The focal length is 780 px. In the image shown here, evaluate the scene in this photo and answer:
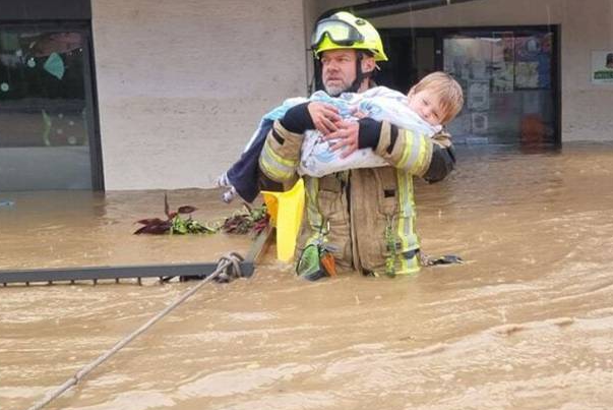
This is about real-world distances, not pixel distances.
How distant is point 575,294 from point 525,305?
37 cm

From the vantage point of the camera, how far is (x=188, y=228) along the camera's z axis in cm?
686

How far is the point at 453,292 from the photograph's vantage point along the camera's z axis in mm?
4274

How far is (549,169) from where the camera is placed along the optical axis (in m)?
10.2

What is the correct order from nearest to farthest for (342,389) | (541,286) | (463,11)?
(342,389) → (541,286) → (463,11)

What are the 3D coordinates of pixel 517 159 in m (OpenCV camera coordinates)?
(3.26, -0.70, 11.92)

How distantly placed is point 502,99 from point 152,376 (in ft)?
41.1

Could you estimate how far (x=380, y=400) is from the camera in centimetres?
289

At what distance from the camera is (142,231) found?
273 inches

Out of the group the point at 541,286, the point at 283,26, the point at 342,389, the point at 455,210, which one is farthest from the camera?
the point at 283,26

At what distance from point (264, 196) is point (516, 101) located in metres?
11.0

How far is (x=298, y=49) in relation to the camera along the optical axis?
968 centimetres

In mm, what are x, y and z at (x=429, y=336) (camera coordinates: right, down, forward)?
(564, 601, 3566)

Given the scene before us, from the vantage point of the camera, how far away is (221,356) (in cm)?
344

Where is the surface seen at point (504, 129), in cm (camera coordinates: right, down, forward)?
(377, -143, 1470)

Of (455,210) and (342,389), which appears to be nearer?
(342,389)

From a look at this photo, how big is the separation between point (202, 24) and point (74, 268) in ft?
17.7

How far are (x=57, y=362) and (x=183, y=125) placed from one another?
22.2 ft

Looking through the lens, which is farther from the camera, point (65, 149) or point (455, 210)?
point (65, 149)

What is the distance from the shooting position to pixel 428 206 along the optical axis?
7.76 m

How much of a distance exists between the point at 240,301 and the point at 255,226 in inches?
87.6

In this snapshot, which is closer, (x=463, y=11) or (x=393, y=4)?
(x=393, y=4)

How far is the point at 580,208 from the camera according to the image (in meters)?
7.01
